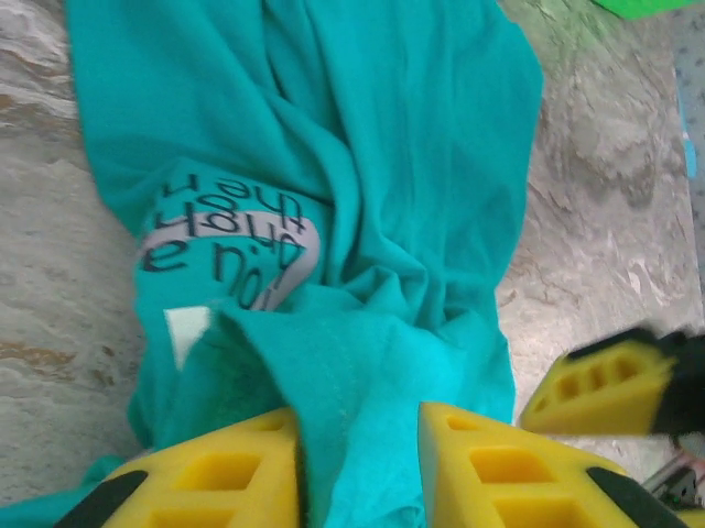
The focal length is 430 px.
Operator: Estimate depth: pixel <583, 378>. Answer in centimetres.
Robot: 18.5 centimetres
Operator: Estimate depth: the small white tag at pixel <187, 330>. Answer in centimetres.
Robot: 12.1 centimetres
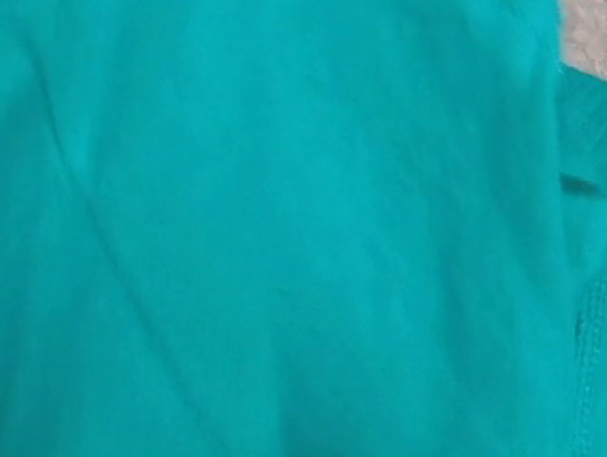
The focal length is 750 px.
Operator: Estimate depth: pixel <217, 96>. Answer in centimetres.
Robot: 15.9 centimetres
Operator: Estimate depth: pixel <436, 248>. Answer in centimetres.
Robot: 16.0 centimetres
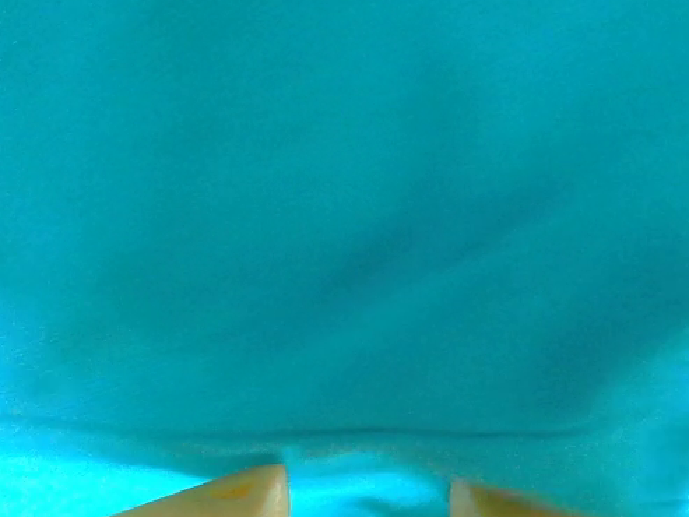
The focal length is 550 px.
Operator: Estimate depth: pixel <203, 468>. Answer in centimetres.
Robot: 9.7 centimetres
Operator: Estimate depth: pixel <640, 319>. Answer in centimetres.
Robot: 8.5 centimetres
